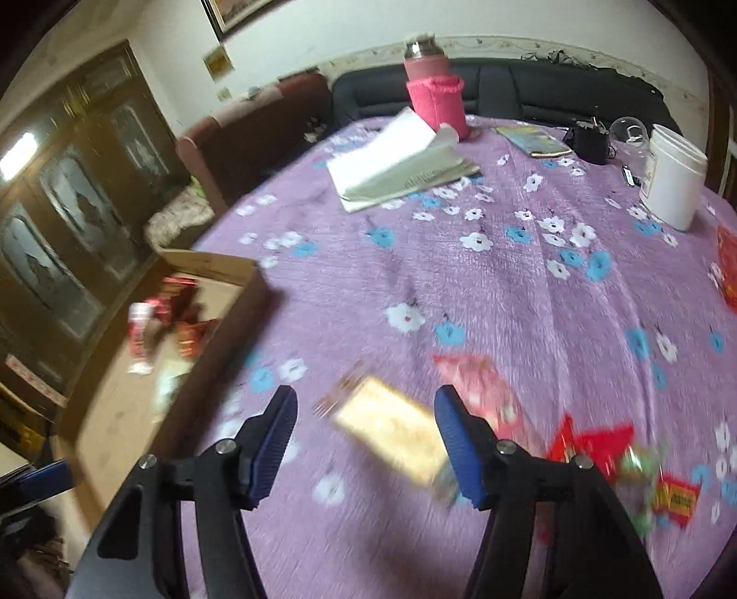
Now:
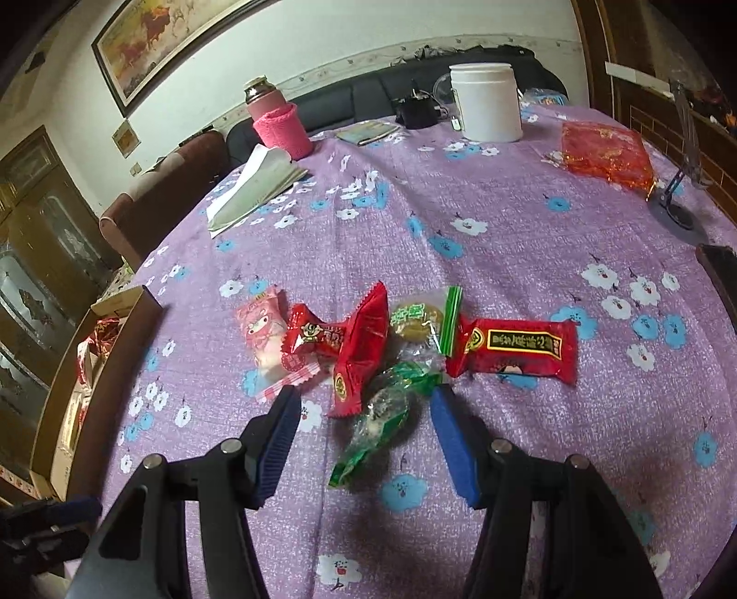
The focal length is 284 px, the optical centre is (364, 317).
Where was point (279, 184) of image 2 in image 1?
[444, 171]
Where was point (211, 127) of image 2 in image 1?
[316, 69]
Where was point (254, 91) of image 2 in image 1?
[417, 47]
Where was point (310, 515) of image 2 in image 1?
out of view
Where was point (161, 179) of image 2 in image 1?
[254, 110]
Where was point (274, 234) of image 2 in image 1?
[464, 256]
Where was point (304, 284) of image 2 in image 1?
[522, 362]
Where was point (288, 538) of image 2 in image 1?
out of view
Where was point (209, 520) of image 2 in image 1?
on the gripper
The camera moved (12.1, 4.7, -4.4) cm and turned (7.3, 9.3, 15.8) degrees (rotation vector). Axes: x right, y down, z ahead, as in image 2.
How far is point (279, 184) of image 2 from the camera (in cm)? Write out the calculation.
Same point in image 1: (444, 171)
Lens distortion: too large to triangulate
Estimated depth: about 36.2 cm
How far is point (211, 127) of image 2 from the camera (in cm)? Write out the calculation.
Same point in image 1: (316, 69)
Lens distortion: too large to triangulate
Estimated depth: about 134.7 cm
